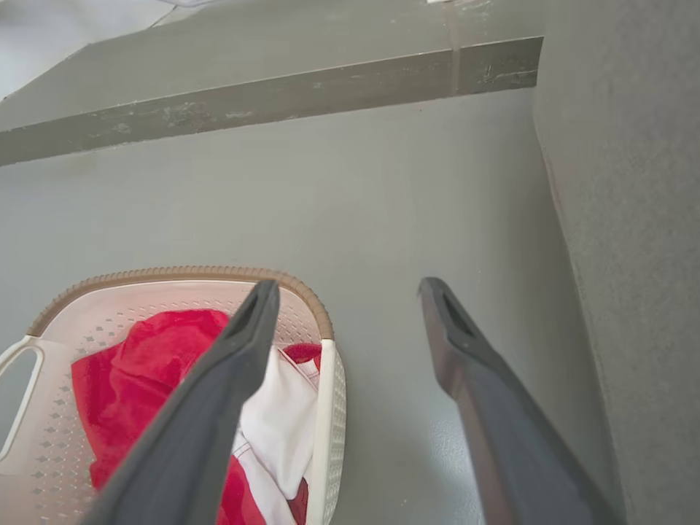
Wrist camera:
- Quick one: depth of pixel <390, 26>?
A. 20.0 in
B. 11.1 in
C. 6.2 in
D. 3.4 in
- A.
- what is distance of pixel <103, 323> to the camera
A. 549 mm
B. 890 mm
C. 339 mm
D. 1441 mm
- C.
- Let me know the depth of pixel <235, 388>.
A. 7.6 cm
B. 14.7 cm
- A.
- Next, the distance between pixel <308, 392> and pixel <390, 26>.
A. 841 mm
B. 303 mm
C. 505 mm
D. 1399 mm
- C.
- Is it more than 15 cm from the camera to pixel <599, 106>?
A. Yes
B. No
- A.
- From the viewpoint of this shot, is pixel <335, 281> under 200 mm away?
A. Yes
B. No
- B.
